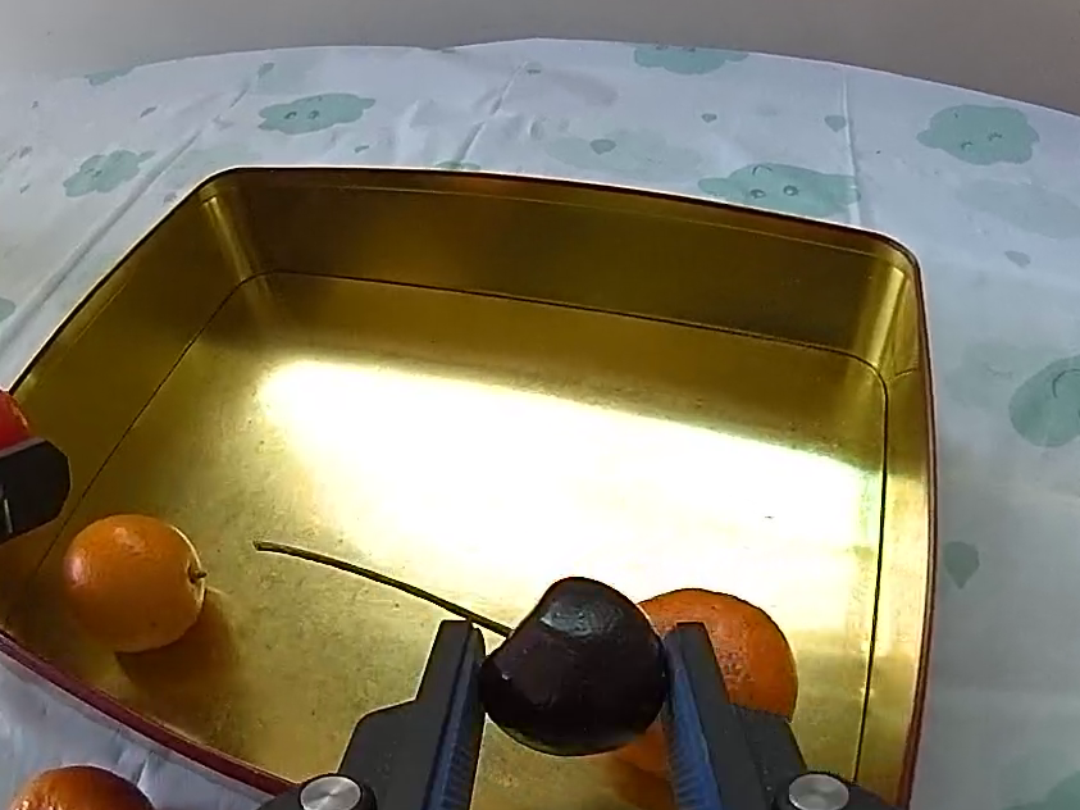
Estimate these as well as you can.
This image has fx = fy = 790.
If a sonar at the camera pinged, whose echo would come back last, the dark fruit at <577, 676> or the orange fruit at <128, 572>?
The orange fruit
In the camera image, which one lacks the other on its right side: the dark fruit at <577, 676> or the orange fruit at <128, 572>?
The dark fruit
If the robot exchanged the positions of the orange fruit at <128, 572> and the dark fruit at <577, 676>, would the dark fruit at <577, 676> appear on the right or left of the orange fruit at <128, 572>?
Left
